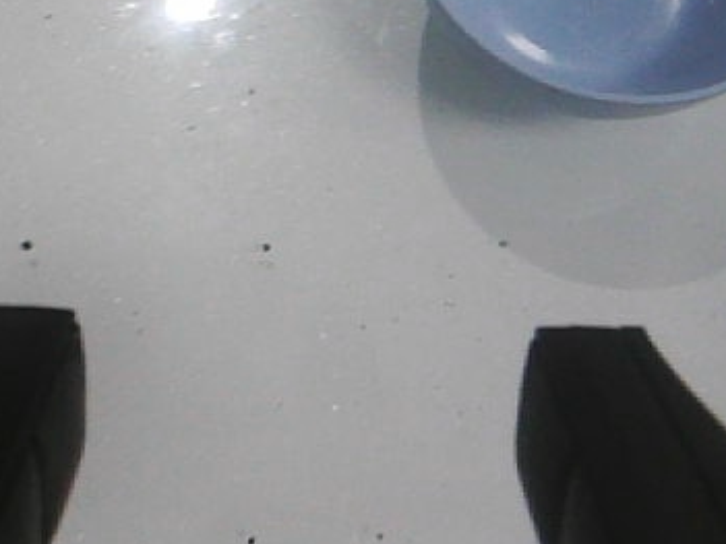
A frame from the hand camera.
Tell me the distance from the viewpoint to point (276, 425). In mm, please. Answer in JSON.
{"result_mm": 317}
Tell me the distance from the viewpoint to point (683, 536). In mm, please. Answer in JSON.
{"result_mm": 85}
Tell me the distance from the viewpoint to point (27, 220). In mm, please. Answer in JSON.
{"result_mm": 329}
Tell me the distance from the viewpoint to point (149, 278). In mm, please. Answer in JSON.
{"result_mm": 326}
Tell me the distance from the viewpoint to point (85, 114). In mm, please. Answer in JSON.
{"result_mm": 340}
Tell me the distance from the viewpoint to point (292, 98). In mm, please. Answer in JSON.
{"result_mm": 344}
